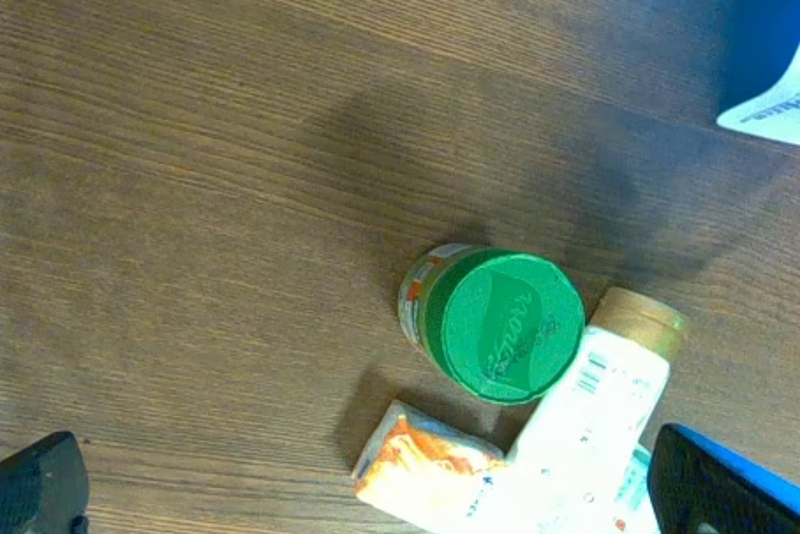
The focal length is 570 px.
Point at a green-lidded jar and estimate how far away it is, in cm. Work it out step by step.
Position in the image: (488, 302)
Endpoints: (444, 369), (542, 258)
Size in the image = sqrt((542 - 444)^2 + (369 - 258)^2) = 148 px
Actual size ≈ 6.3 cm
Depth = focal length * actual size / size in the image = 570 * 6.3 / 148 = 24.3 cm
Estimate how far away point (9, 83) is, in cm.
28.1
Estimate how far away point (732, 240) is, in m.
0.361
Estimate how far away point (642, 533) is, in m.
0.314
